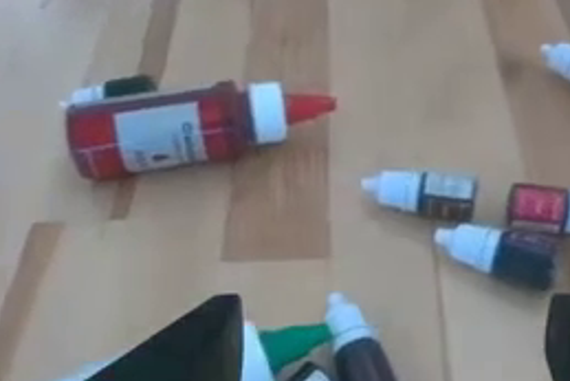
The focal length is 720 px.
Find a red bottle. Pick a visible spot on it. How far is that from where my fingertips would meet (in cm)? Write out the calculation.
Where the fingertips would meet: at (397, 320), depth ~ 10.9 cm
Red bottle: at (152, 131), depth ~ 31.5 cm
Ahead = object depth - fingertip depth = 31.5 - 10.9 = 20.6 cm
Right of the fingertips ~ -8.8 cm
Down from the fingertips ~ -4.8 cm
Total distance = sqrt(ahead**2 + right**2 + down**2) = sqrt(20.6**2 + (-8.8)**2 + (-4.8)**2) = 22.9 cm
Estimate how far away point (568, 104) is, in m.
0.35
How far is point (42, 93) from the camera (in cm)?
38.2
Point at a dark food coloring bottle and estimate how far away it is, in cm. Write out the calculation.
Pixel: (509, 252)
Edge pixels: (436, 241), (556, 265)
Size in pixels = sqrt((556 - 436)**2 + (265 - 241)**2) = 122 px
Physical size ~ 4.7 cm
Distance from the camera = focal length * physical size / size in pixels = 720 * 4.7 / 122 = 27.7 cm
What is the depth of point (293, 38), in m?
0.40
